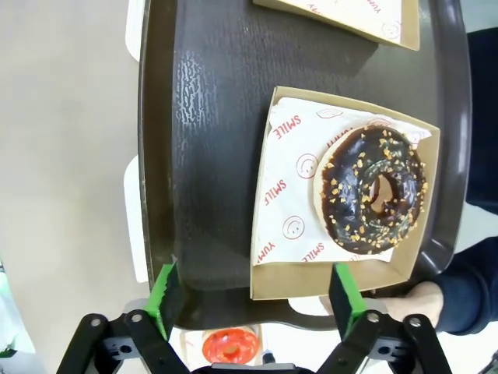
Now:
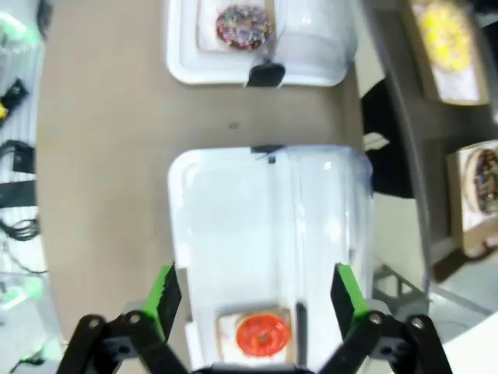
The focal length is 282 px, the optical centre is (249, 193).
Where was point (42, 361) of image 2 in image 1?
[14, 352]
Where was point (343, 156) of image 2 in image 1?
hidden
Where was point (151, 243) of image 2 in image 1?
[109, 251]
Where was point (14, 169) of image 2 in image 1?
out of view
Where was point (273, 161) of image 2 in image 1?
hidden
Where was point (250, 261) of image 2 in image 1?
hidden
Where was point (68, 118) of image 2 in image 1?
[15, 109]
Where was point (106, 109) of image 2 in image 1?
[55, 97]
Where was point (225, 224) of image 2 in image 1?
hidden
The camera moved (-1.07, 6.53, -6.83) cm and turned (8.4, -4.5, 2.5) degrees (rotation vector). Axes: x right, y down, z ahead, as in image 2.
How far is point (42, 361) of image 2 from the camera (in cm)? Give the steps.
Same point in image 1: (14, 352)
Lens distortion: too large to triangulate
Estimated depth ≈ 51.2 cm
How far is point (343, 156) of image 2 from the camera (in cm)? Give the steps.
Same point in image 1: hidden, so can't triangulate
Estimated depth ≈ 47.0 cm
